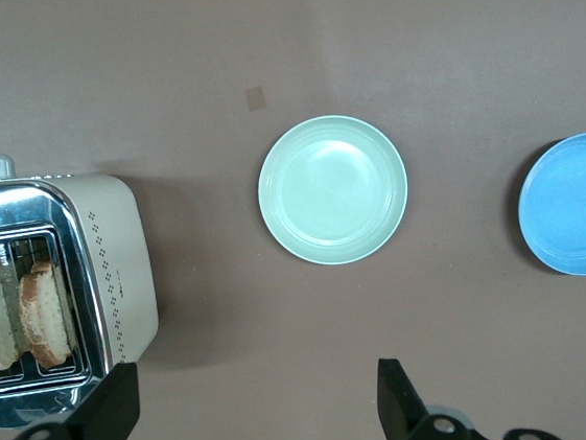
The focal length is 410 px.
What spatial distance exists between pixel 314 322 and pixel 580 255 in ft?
1.283

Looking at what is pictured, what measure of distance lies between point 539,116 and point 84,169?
633mm

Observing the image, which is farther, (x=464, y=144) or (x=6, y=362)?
(x=464, y=144)

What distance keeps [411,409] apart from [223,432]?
22.90 inches

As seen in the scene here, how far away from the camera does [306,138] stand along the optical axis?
541 millimetres

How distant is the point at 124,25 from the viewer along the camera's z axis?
0.523m

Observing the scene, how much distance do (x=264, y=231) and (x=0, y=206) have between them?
12.14 inches

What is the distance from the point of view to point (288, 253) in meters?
0.575

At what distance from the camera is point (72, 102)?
534 mm

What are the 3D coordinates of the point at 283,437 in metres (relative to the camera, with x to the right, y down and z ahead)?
(-0.014, 0.332, 0.617)

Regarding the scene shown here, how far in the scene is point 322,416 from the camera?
61.5cm

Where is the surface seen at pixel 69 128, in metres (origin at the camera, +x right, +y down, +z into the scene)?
(-0.303, -0.124, 0.538)

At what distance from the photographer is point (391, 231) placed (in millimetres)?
555

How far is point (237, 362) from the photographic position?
0.597 meters

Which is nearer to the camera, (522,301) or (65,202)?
(65,202)

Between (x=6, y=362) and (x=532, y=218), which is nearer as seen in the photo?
(x=6, y=362)

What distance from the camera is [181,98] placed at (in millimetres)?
539

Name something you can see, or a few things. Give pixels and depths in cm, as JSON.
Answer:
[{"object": "cream toaster", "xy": [117, 264], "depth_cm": 44.8}, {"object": "mint-green plate", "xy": [332, 189], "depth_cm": 55.8}, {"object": "blue plate", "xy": [576, 205], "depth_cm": 57.5}]
